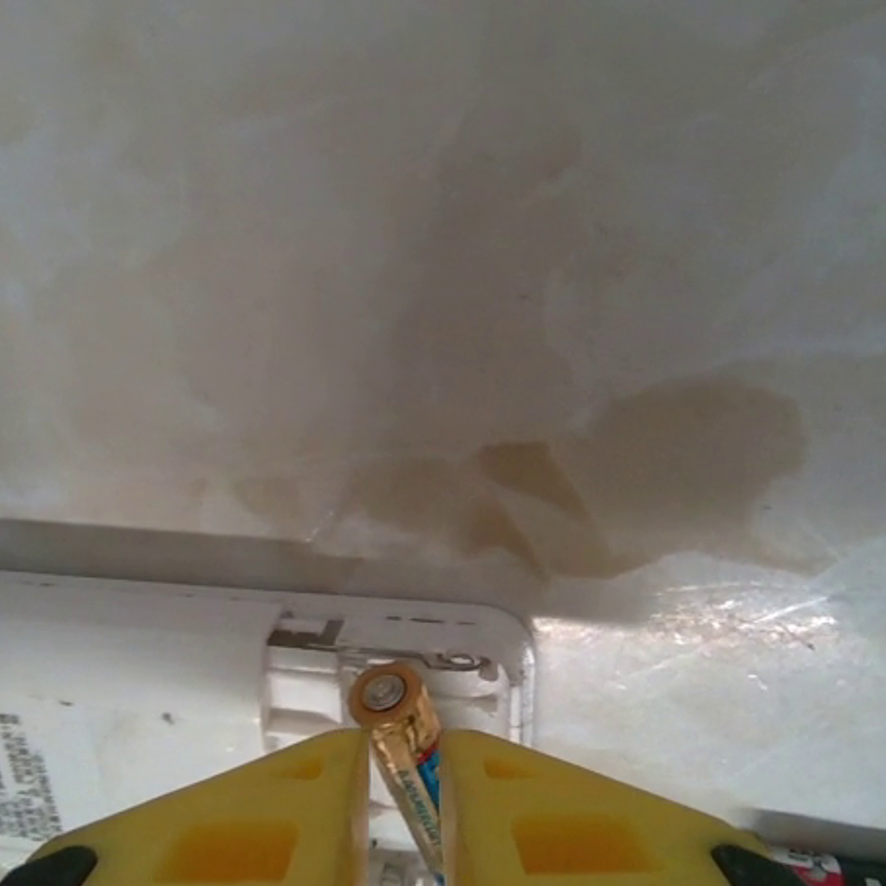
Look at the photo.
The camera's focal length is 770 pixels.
finger-to-batteries at (414, 758) gap - 0.7 cm.
